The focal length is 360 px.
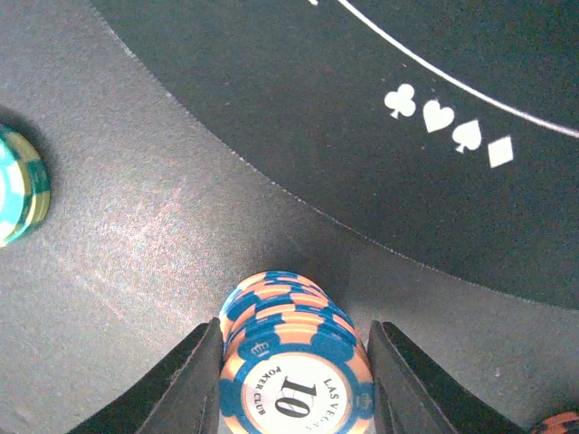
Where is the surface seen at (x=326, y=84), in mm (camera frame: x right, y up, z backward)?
(11, 38, -101)

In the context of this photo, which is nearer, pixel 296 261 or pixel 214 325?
pixel 214 325

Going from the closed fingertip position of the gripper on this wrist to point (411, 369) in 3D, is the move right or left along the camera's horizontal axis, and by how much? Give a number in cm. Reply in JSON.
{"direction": "right", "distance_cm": 2.0}

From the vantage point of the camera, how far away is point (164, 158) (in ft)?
0.360

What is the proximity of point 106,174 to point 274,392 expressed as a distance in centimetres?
8.2

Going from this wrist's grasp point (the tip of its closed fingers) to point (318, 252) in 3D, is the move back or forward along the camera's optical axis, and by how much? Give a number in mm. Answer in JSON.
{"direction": "forward", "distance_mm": 18}

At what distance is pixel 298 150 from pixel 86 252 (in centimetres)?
7.9

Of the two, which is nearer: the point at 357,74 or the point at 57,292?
the point at 357,74

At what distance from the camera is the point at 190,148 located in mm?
109

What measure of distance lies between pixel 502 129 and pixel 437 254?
0.134 feet

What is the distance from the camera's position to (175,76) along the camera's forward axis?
0.102 m

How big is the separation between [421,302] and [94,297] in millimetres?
111

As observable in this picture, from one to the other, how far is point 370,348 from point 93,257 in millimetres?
93

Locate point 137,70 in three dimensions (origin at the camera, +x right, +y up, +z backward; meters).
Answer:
(-0.044, 0.044, -0.104)

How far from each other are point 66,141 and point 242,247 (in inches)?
2.53

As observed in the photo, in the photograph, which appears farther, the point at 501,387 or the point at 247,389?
the point at 501,387

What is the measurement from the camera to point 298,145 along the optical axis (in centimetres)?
10.5

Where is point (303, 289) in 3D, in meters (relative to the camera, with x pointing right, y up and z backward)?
(0.005, -0.021, -0.104)

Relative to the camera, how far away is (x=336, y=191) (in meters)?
0.107

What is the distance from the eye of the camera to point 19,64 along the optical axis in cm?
10.6

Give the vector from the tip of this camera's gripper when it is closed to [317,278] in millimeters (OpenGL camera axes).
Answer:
(8, 13, -20)

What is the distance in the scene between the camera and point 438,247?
10.9 centimetres

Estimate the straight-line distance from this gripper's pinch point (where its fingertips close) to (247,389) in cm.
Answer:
1.7

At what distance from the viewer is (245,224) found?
113 millimetres

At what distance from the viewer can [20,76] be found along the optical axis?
10.7 centimetres
